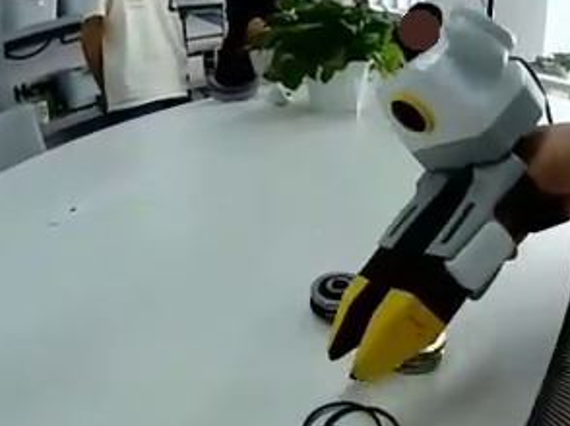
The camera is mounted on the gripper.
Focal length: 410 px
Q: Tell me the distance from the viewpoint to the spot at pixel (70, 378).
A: 0.251 m
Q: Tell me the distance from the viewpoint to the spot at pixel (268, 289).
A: 0.326 m
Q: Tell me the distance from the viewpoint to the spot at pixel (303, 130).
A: 0.809 m
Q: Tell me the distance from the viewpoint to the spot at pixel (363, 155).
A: 0.634 m
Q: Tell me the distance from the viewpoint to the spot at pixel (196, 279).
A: 0.349 m
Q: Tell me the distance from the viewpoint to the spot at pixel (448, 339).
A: 0.254 m
